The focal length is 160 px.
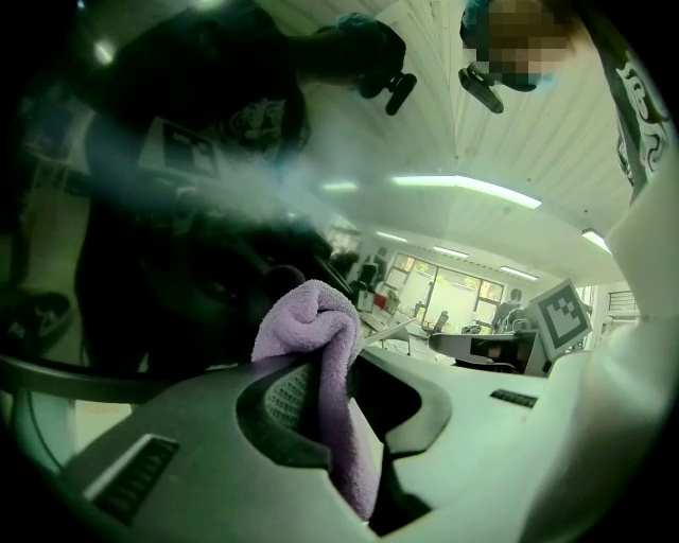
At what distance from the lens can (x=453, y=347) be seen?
182mm

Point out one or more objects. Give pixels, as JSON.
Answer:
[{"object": "cloth", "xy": [336, 369]}]

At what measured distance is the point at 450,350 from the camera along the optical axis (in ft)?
0.606
